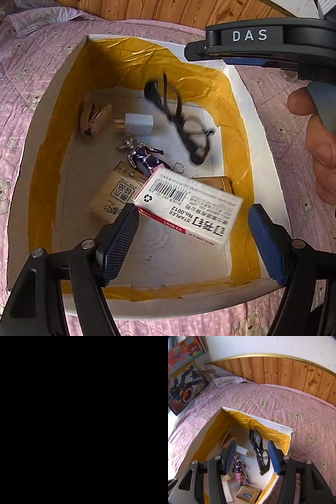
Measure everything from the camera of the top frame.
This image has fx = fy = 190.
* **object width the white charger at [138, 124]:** 33 mm
